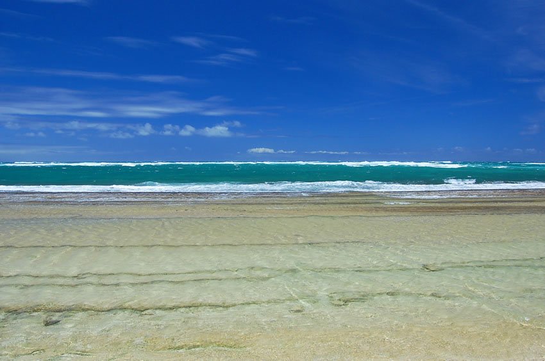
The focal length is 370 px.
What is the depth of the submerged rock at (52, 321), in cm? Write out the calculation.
Edge pixels: (43, 323), (60, 319)
Physical size ≈ 22.4 cm
Size in the image = √((60 - 43)² + (323 - 319)²) = 17 px
Distance = focal length · physical size / size in the image = 370 · 22.4 / 17 = 487.5 cm
